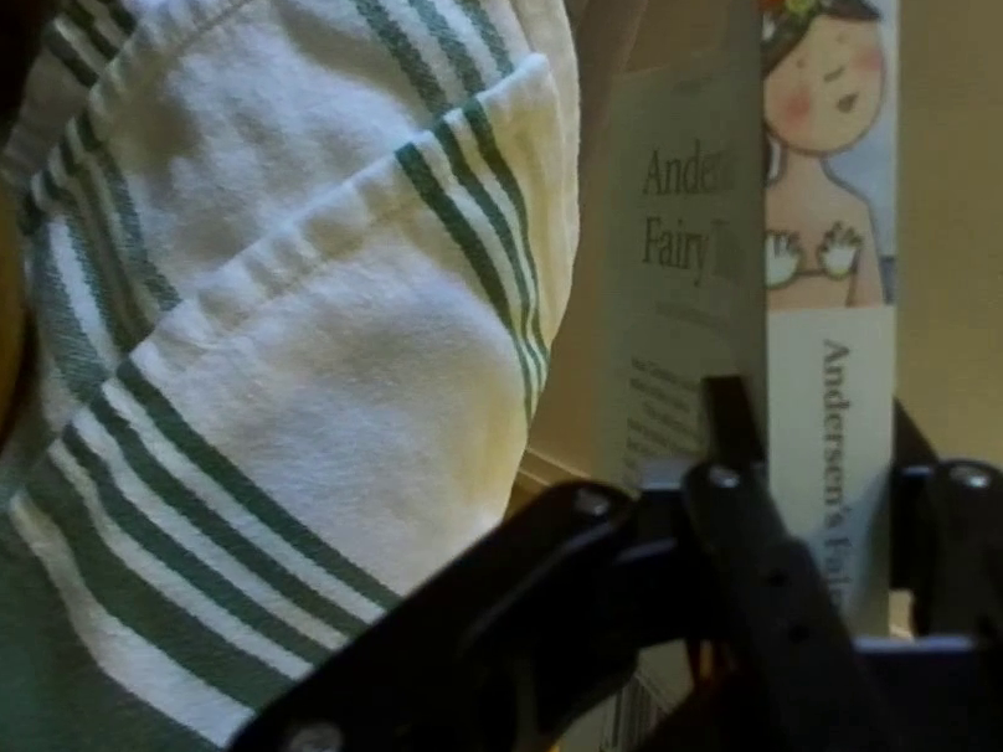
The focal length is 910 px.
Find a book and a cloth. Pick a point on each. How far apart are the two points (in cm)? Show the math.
Book: pixel (782, 153), depth ≈ 13.1 cm
Cloth: pixel (291, 155), depth ≈ 23.8 cm
Gap in the image plane ≈ 11.3 cm
Depth gap = 23.8 - 13.1 = 10.7 cm
Distance = √(gap in the image plane² + depth gap²) = √(11.3² + 10.7²) = 15.6 cm
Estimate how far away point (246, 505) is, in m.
0.24
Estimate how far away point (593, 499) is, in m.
0.12
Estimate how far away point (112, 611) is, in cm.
23.4
